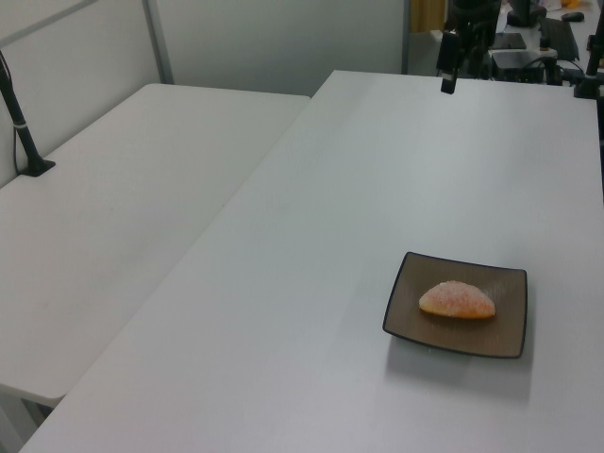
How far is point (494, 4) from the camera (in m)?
0.86
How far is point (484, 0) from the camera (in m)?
0.85
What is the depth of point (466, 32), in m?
0.88
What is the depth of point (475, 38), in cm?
89.5
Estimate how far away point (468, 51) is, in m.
0.90
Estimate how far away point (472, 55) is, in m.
0.98
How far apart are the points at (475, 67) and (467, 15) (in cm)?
13.5
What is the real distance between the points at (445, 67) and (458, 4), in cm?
9.3
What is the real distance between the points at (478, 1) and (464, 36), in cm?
5.4
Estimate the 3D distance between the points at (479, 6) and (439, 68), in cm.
10.5
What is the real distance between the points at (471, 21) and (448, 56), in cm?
5.9
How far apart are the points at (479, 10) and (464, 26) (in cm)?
3.1
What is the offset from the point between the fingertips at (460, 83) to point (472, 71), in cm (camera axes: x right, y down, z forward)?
2.7, -2.6, 2.1
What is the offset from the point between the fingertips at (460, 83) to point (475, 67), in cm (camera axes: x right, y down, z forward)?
3.0, -3.1, 1.4
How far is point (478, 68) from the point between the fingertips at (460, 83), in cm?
4.6
